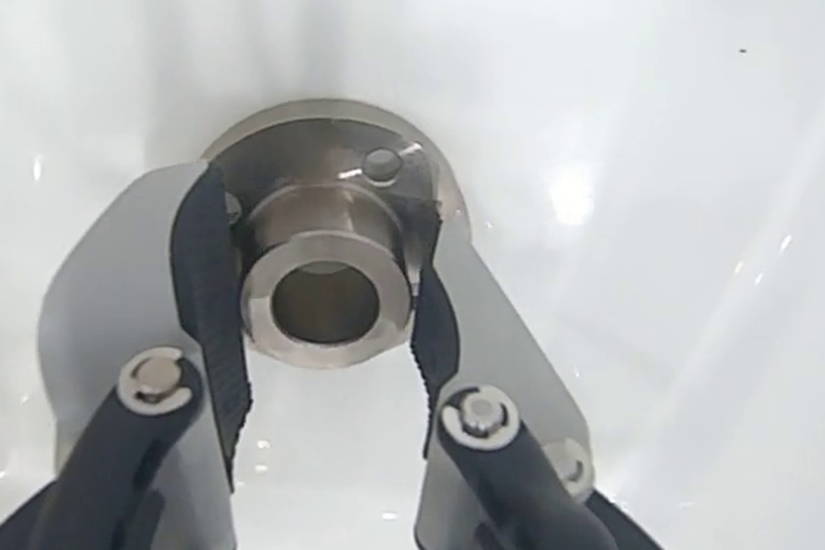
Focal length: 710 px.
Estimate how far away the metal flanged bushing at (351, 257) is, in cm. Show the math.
Physical size ≈ 4.6 cm
Edge pixels: (315, 101), (374, 354)
Size in pixels = √((374 − 315)² + (354 − 101)²) = 260 px
Distance from the camera = focal length × physical size ÷ size in pixels = 710 × 4.6 ÷ 260 = 12.6 cm
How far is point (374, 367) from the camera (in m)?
0.160
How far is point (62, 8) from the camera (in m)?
0.116
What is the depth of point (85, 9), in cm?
11.6
